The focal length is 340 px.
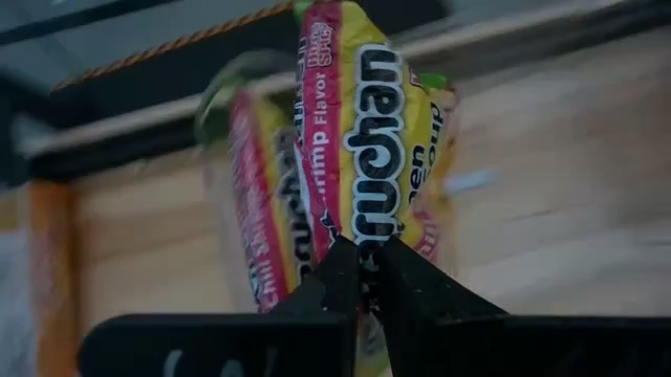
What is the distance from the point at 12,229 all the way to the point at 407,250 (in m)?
0.24

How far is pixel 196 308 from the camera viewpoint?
0.715 feet

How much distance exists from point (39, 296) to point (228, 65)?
191 mm

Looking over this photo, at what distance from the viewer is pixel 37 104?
0.25 metres

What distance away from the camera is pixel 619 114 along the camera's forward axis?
0.746 ft

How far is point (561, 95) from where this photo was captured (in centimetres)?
23.2

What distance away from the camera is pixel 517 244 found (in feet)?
0.70

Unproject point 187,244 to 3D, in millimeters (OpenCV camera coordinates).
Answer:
(-101, 35, 226)

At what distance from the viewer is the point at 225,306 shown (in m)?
0.22

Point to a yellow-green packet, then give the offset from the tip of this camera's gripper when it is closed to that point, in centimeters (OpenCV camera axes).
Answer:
[373,136], offset (0.0, -3.5, -1.2)

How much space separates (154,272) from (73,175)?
0.09 metres

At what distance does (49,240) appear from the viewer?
216 millimetres

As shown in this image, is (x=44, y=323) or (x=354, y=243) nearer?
(x=354, y=243)

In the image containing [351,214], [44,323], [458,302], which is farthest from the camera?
[44,323]

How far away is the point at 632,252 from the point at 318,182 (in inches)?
8.86

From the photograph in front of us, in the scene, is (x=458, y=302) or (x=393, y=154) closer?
(x=458, y=302)

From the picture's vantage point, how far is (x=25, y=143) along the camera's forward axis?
224 millimetres

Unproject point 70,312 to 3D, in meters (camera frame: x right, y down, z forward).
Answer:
(-0.175, 0.079, 0.220)
